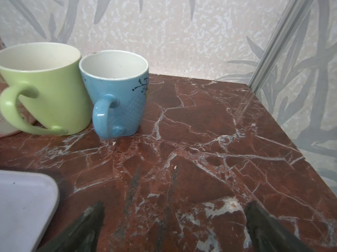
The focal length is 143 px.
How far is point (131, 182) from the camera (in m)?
0.186
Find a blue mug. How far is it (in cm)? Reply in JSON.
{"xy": [116, 96], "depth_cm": 16.4}
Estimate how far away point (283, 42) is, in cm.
37.4
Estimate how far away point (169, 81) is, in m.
0.380
